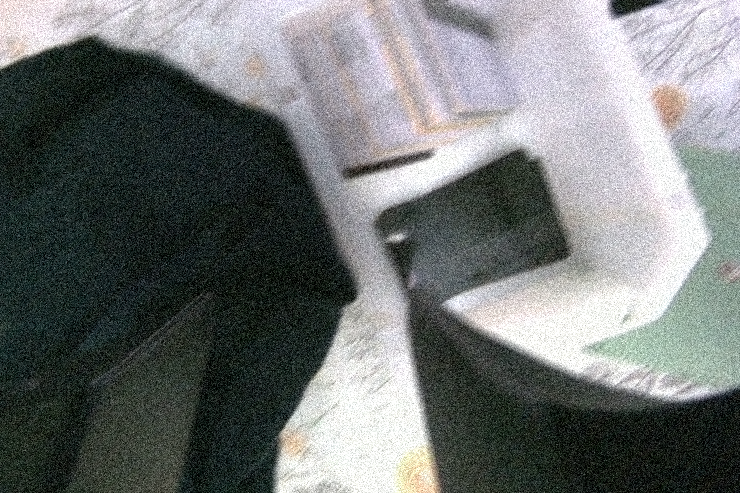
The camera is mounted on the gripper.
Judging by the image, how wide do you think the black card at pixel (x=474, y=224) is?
5.8cm
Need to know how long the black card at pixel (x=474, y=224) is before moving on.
8.7cm
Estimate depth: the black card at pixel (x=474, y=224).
23.7cm
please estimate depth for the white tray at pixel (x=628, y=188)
17.7cm
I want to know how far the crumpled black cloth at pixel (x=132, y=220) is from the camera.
17.6cm
